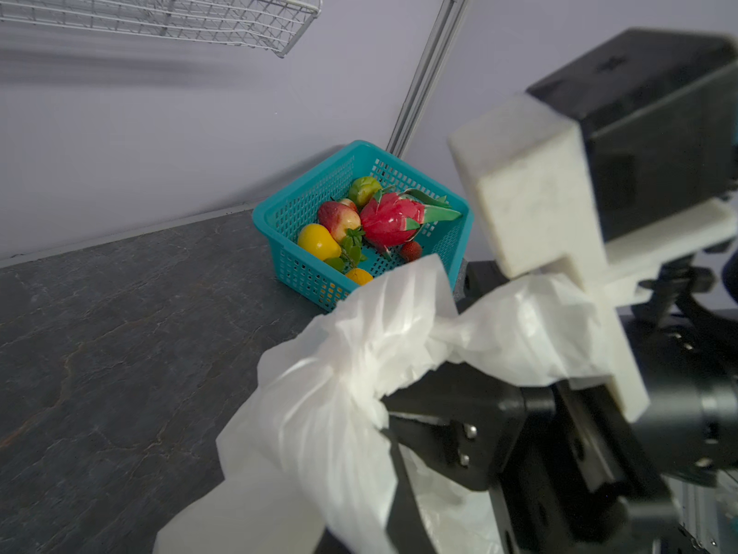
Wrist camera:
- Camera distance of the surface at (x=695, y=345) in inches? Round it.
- about 4 inches
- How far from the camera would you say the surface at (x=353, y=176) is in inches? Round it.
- about 24 inches
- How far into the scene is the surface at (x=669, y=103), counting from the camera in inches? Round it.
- about 2 inches
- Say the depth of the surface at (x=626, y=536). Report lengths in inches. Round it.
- about 3 inches
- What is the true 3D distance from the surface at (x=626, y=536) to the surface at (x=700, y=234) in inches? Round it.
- about 3 inches
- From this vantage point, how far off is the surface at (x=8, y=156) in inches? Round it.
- about 12 inches
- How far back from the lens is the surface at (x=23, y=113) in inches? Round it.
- about 12 inches
